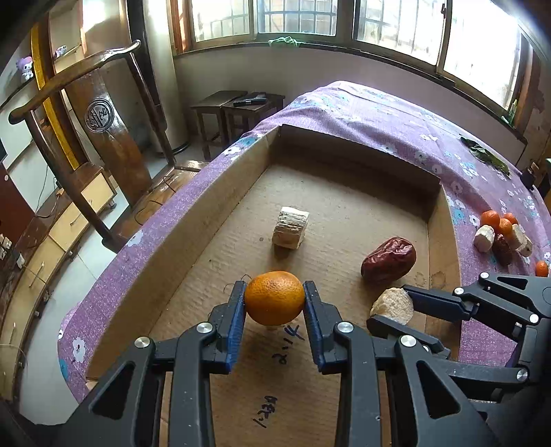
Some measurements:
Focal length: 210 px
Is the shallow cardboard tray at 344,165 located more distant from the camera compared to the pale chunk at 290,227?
yes
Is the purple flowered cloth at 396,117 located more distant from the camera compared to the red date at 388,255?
yes
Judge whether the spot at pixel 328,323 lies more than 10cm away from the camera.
no
